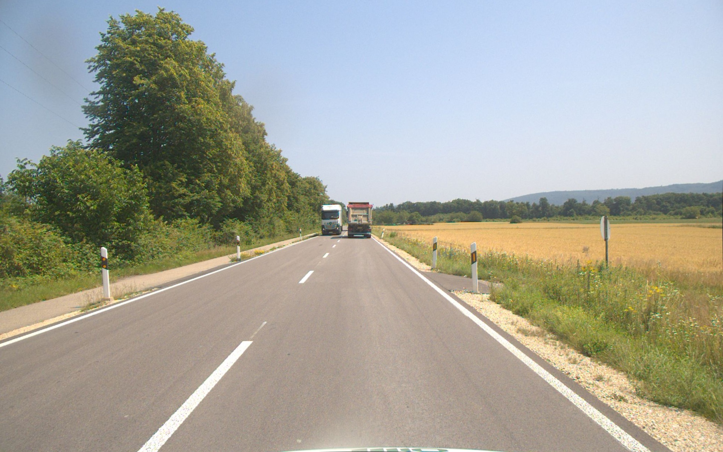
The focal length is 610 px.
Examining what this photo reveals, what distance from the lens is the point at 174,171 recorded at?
135 feet

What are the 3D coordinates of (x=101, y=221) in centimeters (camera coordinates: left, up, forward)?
(1039, 4, 2375)

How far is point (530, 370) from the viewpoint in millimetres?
6539

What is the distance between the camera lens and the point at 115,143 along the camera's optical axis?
42.5 meters

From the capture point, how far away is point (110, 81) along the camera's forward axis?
40.8m

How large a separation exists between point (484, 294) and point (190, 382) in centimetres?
924

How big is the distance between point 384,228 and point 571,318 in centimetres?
5577

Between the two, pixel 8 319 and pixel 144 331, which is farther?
pixel 8 319

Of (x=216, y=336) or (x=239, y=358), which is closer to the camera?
(x=239, y=358)

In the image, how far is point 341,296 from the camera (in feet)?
42.4

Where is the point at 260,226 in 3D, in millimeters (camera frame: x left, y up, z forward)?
(11389, -456, 64363)

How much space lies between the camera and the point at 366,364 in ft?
21.9

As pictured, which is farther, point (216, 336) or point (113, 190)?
point (113, 190)

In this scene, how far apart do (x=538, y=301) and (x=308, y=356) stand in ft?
18.9

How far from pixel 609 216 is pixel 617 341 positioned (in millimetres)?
8001

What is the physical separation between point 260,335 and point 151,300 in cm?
580

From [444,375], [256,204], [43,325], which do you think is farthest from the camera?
[256,204]

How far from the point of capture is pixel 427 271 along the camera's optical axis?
1973 cm

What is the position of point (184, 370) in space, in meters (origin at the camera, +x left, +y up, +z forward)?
(1.93, -1.50, 6.43)

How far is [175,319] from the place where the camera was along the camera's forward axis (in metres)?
10.1

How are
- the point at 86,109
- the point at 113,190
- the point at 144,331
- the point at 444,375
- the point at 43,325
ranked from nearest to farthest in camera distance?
the point at 444,375 < the point at 144,331 < the point at 43,325 < the point at 113,190 < the point at 86,109

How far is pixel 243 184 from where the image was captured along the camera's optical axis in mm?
48666

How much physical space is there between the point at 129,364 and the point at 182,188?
1436 inches
